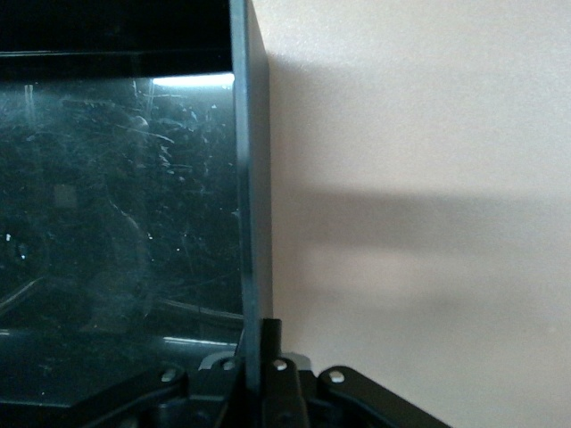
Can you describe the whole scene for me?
The left side shows a dark, glossy surface with scratches, specks and bright reflections, bordered by a straight dark edge. The right side is a plain pale surface with soft shadows. Black gripper parts with visible screws reach in from the bottom.
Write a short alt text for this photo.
A dark, scratched, shiny container or panel with a raised edge sits beside a plain pale surface, with black gripper parts at the bottom.
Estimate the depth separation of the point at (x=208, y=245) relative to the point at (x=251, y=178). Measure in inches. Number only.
4.1
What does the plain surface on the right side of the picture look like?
It is a smooth, pale beige or pinkish surface with soft shadows across it.
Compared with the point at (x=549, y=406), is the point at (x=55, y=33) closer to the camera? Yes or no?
Yes.
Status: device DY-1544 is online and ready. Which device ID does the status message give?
DY-1544
